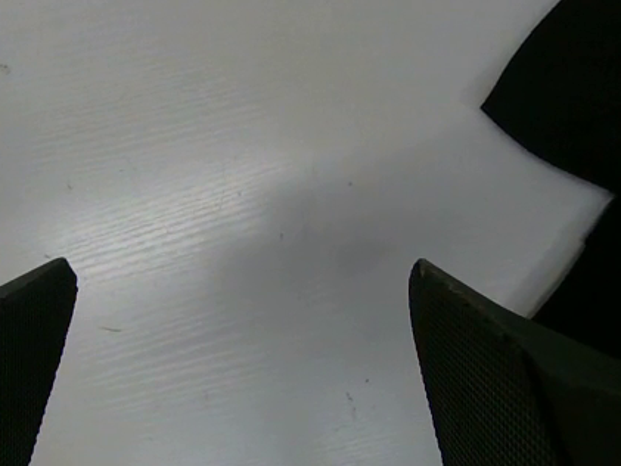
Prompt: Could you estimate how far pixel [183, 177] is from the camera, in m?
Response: approximately 0.34 m

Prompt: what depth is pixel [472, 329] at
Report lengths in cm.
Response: approximately 11 cm

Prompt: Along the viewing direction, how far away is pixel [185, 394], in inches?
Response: approximately 14 in

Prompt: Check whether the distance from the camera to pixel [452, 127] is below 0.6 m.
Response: yes

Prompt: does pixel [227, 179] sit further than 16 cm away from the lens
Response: yes

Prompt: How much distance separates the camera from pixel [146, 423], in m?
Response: approximately 0.34 m

